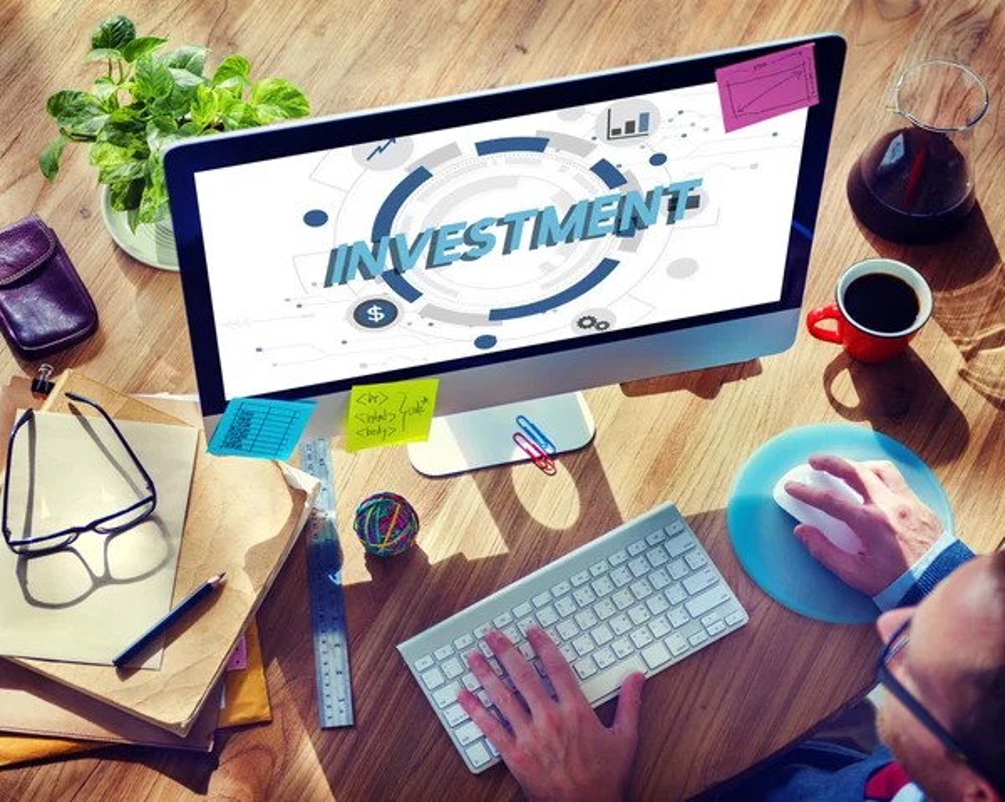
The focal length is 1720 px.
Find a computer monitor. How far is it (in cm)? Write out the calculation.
Position in the image: (508, 240)
Endpoints: (186, 300), (819, 179)
Apparent size = √((819 - 186)² + (300 - 179)²) = 644 px
True size ≈ 52.3 cm
Distance from the camera = focal length × true size / apparent size = 1720 × 52.3 / 644 = 139.7 cm
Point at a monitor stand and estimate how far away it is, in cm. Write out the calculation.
Position in the image: (498, 434)
Endpoints: (409, 456), (590, 414)
Apparent size = √((590 - 409)² + (456 - 414)²) = 186 px
True size ≈ 17.5 cm
Distance from the camera = focal length × true size / apparent size = 1720 × 17.5 / 186 = 161.8 cm
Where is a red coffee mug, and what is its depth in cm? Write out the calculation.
Position in the image: (865, 335)
Endpoints: (823, 340), (927, 283)
Apparent size = √((927 - 823)² + (340 - 283)²) = 119 px
True size ≈ 11.1 cm
Distance from the camera = focal length × true size / apparent size = 1720 × 11.1 / 119 = 160.4 cm
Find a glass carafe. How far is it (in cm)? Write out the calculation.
Position in the image: (922, 156)
Endpoints: (891, 240), (953, 62)
Apparent size = √((953 - 891)² + (240 - 62)²) = 188 px
True size ≈ 18.1 cm
Distance from the camera = focal length × true size / apparent size = 1720 × 18.1 / 188 = 165.6 cm
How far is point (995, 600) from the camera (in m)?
1.34
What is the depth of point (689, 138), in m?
1.37
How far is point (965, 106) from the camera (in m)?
1.67
